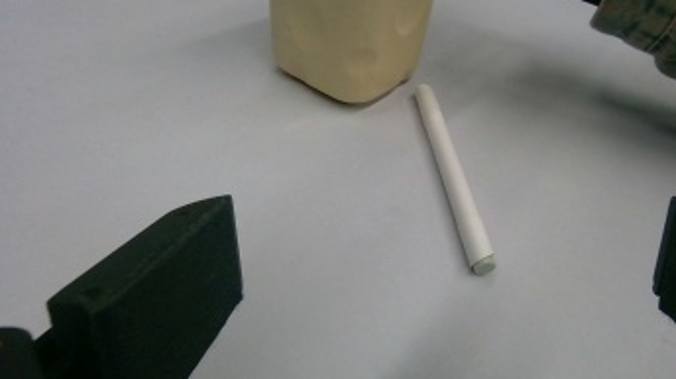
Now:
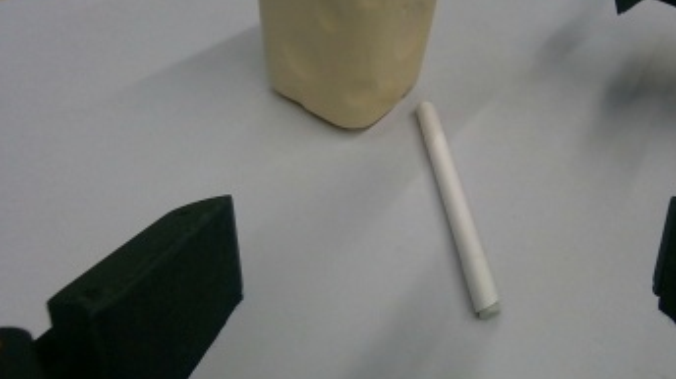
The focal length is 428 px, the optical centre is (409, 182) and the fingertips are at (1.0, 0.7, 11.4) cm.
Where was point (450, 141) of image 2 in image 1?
[447, 120]
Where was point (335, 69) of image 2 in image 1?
[338, 37]
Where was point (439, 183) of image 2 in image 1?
[436, 155]
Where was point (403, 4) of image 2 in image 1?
out of view
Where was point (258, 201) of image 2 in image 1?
[258, 177]
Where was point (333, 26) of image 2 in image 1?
out of view
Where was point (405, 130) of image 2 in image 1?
[404, 110]
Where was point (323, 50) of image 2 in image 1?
[328, 17]
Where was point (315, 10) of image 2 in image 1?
out of view
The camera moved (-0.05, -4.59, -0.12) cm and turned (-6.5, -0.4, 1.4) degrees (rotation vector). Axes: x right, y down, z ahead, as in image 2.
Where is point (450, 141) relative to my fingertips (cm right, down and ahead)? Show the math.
In image 1: (447, 120)
Lens distortion: small
Without the rotation = (447, 120) rotated by (6.5, 0.4, -1.4) degrees = (449, 68)
Parallax in y = 68 - 141 = -73 px
Pixels from centre = 68 - 182 = -114 px
Depth = (focal length * move down - pixels from centre * move ahead) / parallax = (428 * (-4.59) - (-114) * (-0.12)) / (-73) = (-1964.52 - 13.68) / (-73) = -1978.2 / (-73) = 27.1 cm
Right of the camera = (x - centre x) * depth / focal length = (450 - 409) * 27.1 / 428 = 2.6 cm
Down from the camera = (y - centre y) * depth / focal length = (141 - 182) * 27.1 / 428 = -2.6 cm
From the fingertips = (right, down, depth) - fingertips = (2.6, -2.6, 27.1) - (1.0, 0.7, 11.4) = (1.6, -3.3, 15.7) cm
Between the fingers? no
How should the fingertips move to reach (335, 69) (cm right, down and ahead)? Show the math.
In image 1: (338, 37)
Lens distortion: small
Without the rotation = (338, 37) rotated by (6.5, 0.4, -1.4) degrees = (334, -17)
Parallax in y = -17 - 69 = -86 px
Pixels from centre = -17 - 182 = -199 px
Depth = (focal length * move down - pixels from centre * move ahead) / parallax = (428 * (-4.59) - (-199) * (-0.12)) / (-86) = (-1964.52 - 23.88) / (-86) = -1988.4 / (-86) = 23.1 cm
Right of the camera = (x - centre x) * depth / focal length = (335 - 409) * 23.1 / 428 = -4.0 cm
Down from the camera = (y - centre y) * depth / focal length = (69 - 182) * 23.1 / 428 = -6.1 cm
From the fingertips = (right, down, depth) - fingertips = (-4.0, -6.1, 23.1) - (1.0, 0.7, 11.4) = (-5.0, -6.8, 11.7) cm
Between the fingers? no
